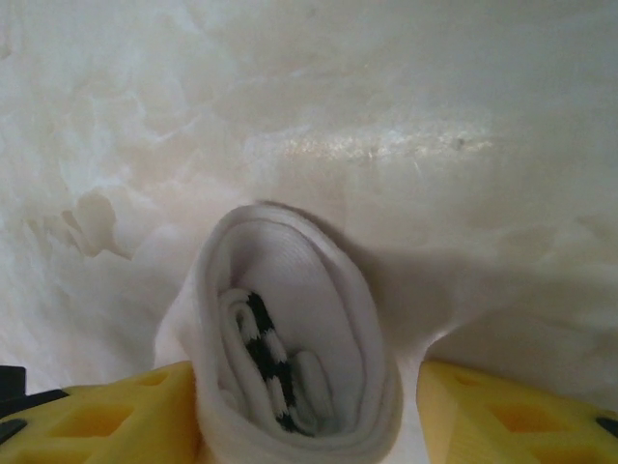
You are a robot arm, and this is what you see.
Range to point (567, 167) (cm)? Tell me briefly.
The camera sees point (567, 167) at a depth of 6.6 cm.
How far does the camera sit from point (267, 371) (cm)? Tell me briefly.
The range from the camera to point (267, 371) is 9.2 cm.
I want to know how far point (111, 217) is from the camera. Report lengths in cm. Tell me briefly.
In camera coordinates, point (111, 217) has a depth of 14.4 cm.
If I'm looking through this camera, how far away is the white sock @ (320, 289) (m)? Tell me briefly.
The white sock @ (320, 289) sits 0.095 m from the camera.
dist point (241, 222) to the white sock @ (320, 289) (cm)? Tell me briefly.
The Euclidean distance from point (241, 222) to the white sock @ (320, 289) measures 2.7 cm.
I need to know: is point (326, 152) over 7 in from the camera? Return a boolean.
False
